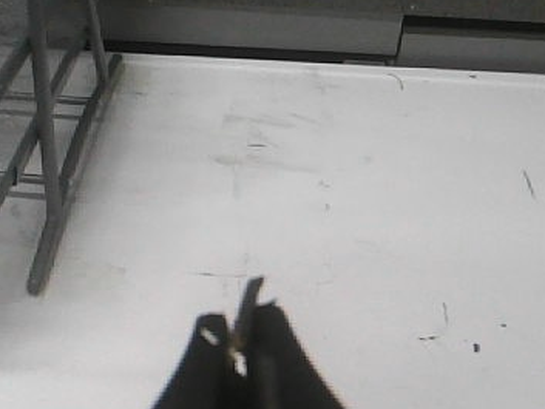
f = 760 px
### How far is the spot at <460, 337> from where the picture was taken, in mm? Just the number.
474

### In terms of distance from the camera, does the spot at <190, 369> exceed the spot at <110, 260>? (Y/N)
N

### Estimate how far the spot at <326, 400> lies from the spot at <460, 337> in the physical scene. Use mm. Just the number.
405

